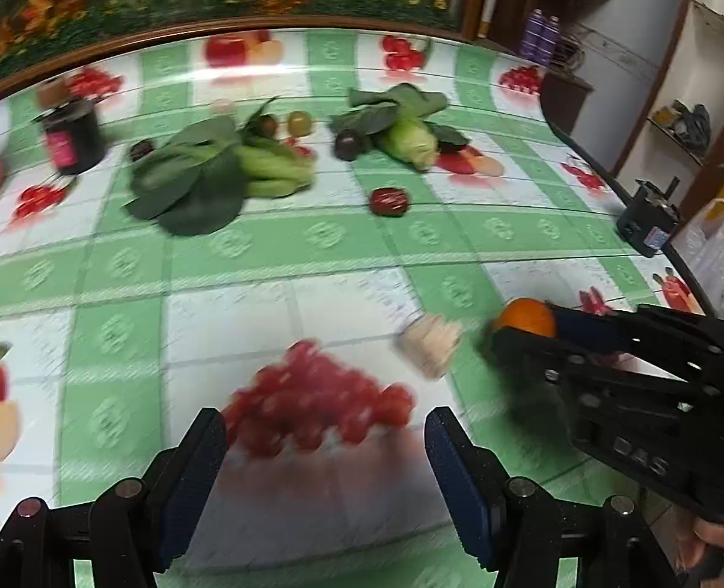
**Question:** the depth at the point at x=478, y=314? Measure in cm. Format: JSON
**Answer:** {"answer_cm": 21}

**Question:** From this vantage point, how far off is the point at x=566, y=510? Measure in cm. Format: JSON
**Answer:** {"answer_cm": 7}

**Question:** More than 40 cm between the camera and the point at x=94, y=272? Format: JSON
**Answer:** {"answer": false}

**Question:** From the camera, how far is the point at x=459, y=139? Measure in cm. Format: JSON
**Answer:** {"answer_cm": 32}

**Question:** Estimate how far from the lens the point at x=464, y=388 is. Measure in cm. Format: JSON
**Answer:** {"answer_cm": 18}

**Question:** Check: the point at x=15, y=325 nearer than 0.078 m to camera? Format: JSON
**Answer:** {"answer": false}

